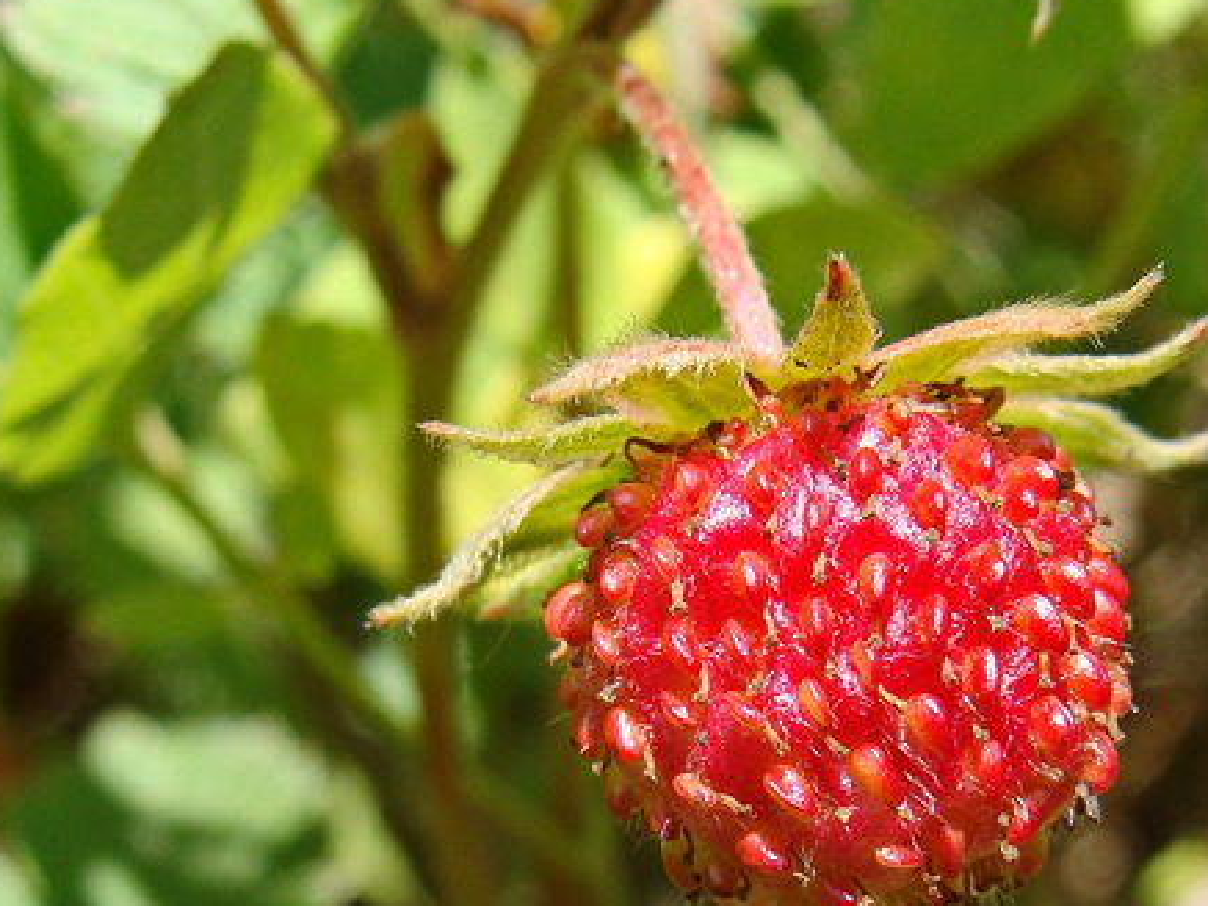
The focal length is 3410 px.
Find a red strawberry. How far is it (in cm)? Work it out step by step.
Location: (841, 606)
Opposite edges: (709, 899), (979, 319)
Apparent size = sqrt((979 - 709)^2 + (899 - 319)^2) = 640 px
Actual size: about 1.4 cm
Distance from the camera = focal length * actual size / apparent size = 3410 * 1.4 / 640 = 7.5 cm
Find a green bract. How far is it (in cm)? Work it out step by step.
Location: (814, 360)
Opposite edges: (374, 617), (1203, 327)
Apparent size = sqrt((1203 - 374)^2 + (617 - 327)^2) = 878 px
Actual size: about 2.0 cm
Distance from the camera = focal length * actual size / apparent size = 3410 * 2.0 / 878 = 7.8 cm
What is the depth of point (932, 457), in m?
0.077
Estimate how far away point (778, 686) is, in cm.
7.6
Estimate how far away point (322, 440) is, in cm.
9.7
